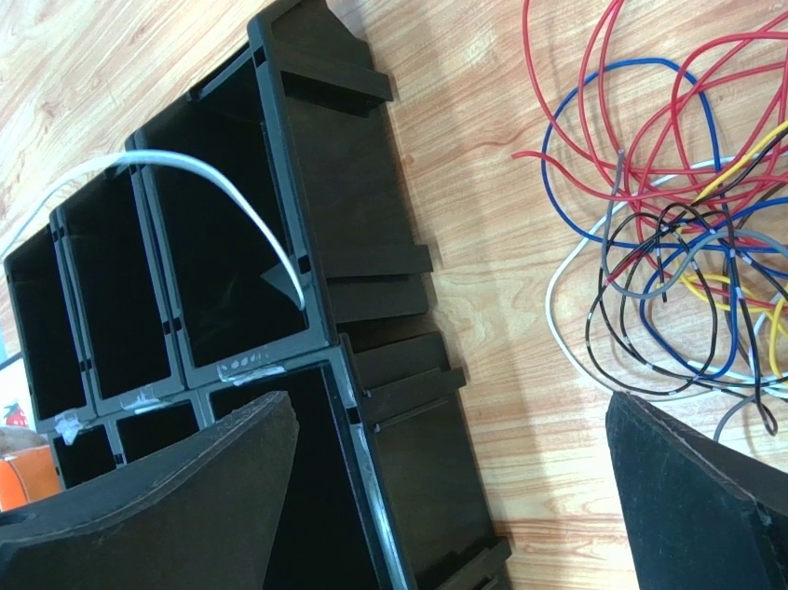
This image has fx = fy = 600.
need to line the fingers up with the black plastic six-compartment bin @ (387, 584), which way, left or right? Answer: left
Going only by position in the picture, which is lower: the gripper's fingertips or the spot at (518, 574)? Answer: the spot at (518, 574)
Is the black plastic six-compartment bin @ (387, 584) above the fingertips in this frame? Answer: no
